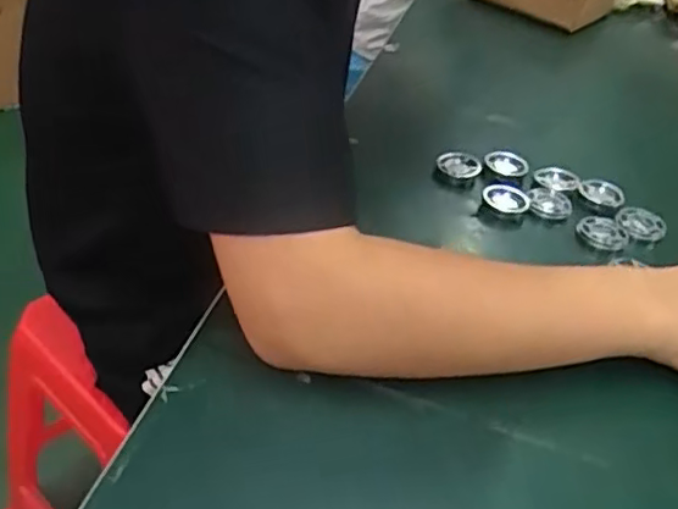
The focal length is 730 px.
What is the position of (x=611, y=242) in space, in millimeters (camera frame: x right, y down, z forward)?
(232, -8, 668)

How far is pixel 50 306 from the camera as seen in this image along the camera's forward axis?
2.779 ft

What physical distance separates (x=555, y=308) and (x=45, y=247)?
18.08 inches

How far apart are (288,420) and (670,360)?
25.2 centimetres

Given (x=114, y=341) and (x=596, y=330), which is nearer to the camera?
(x=596, y=330)

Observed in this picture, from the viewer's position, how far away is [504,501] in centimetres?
42.9

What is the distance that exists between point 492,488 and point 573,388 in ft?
0.327

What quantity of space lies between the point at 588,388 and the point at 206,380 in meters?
0.248

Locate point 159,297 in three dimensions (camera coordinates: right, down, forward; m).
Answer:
(-0.171, 0.041, 0.672)

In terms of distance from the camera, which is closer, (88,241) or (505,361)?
(505,361)

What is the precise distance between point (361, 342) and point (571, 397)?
14.3 cm

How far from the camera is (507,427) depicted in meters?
0.463

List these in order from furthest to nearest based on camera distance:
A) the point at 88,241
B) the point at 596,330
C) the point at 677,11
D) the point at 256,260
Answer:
the point at 677,11 > the point at 88,241 > the point at 596,330 > the point at 256,260

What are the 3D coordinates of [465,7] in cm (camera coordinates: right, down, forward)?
(18.7, -37.5, 118.8)

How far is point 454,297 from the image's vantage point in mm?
457

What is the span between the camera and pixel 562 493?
43.8cm

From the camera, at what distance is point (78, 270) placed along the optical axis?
67.8 cm

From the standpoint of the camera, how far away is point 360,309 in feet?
1.461

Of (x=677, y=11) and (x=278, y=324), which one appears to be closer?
(x=278, y=324)

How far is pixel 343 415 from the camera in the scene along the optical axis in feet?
1.501

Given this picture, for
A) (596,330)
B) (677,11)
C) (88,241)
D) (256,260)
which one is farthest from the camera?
(677,11)

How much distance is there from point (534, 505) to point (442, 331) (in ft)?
0.372

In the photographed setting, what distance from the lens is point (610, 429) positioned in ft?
1.547
